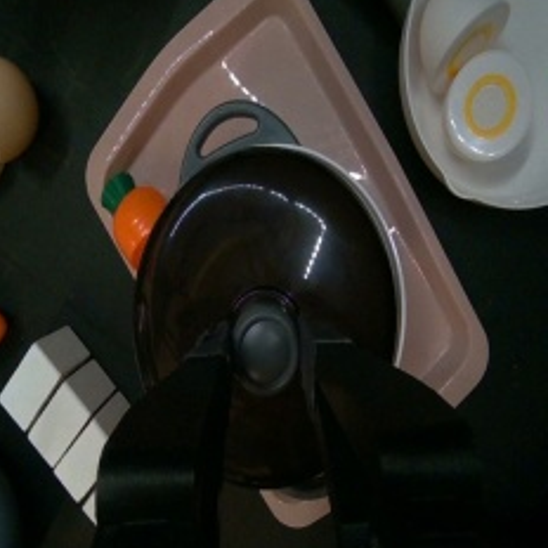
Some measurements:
If someone viewed this photo upside down, would the white block @ (x=57, y=355) look lower than the egg @ (x=3, y=102) to them?
A: yes
B: no
Answer:
B
With y measured upward from the image's bottom edge, is the y of the egg @ (x=3, y=102) less than the y of the white block @ (x=57, y=355)?
A: no
B: yes
Answer:
A
If the camera swivels sideways, in which direction, right or left, is the white block @ (x=57, y=355) lost before it is ever centred?
A: left
B: right
Answer:
B
Someone directly in front of the camera, looking back at it, wants to face the egg @ (x=3, y=102). Should they turn left or right?
A: left
B: right
Answer:
B
If the two vertical halves of the frame changed places, would the white block @ (x=57, y=355) be found to the left of the centre line?
A: no
B: yes
Answer:
A
